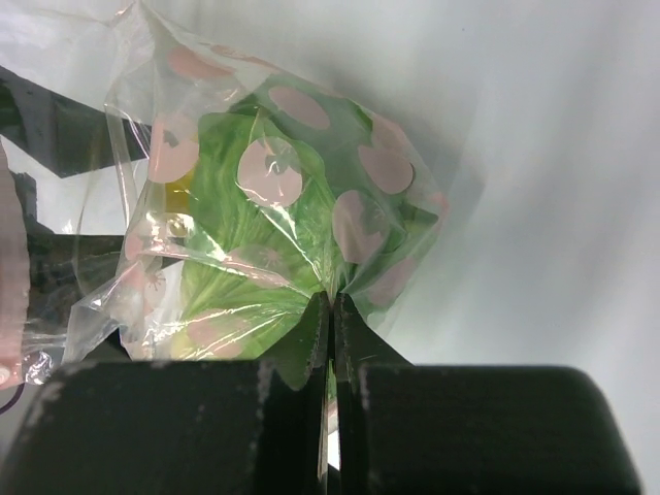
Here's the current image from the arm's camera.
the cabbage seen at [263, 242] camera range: 164 mm
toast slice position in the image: Not in frame
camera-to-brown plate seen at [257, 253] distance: Brown plate not found
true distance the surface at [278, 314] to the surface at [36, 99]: 175 mm
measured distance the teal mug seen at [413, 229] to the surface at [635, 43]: No teal mug in this image
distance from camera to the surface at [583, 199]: 192 mm
